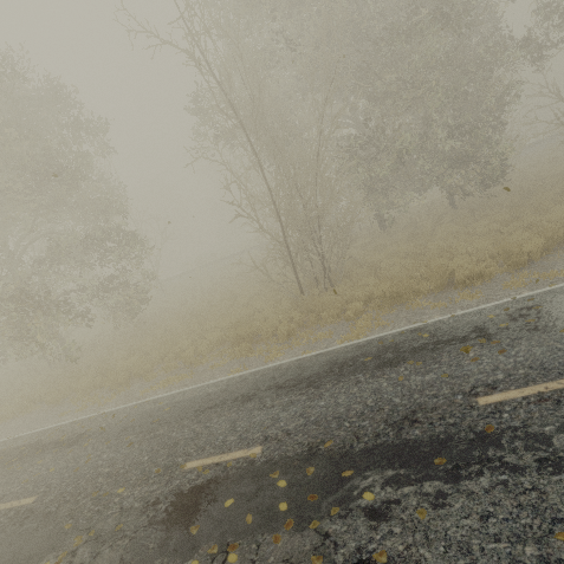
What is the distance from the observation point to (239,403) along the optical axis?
8.24 meters

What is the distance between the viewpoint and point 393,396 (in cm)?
646

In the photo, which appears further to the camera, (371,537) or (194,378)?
(194,378)

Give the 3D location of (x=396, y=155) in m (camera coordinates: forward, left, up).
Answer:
(16.05, -4.73, 5.20)

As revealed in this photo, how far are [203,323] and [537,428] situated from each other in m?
13.2

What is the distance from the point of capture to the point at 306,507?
4.81m

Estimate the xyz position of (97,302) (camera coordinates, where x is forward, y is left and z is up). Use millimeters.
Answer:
(18370, 9127, -1038)

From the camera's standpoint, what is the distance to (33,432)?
11.5 meters

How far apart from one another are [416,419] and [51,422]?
11929mm

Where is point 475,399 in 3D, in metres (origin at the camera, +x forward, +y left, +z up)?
(5.67, -2.88, -1.76)

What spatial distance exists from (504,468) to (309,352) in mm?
5944

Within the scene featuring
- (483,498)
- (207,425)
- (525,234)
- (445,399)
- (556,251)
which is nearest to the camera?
(483,498)

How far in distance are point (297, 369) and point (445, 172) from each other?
14.3 metres

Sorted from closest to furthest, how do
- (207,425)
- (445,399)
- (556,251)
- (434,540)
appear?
(434,540) → (445,399) → (207,425) → (556,251)

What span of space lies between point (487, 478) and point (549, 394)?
68.5 inches

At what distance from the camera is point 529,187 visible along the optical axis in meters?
20.0

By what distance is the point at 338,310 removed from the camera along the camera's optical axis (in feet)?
38.8

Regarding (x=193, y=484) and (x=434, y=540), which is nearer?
(x=434, y=540)

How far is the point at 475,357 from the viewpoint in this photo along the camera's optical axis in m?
6.70

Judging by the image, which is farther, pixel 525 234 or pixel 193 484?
pixel 525 234

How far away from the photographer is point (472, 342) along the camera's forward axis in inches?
288

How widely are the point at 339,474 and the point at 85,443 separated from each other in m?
6.94

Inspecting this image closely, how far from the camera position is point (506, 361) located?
6.32 metres
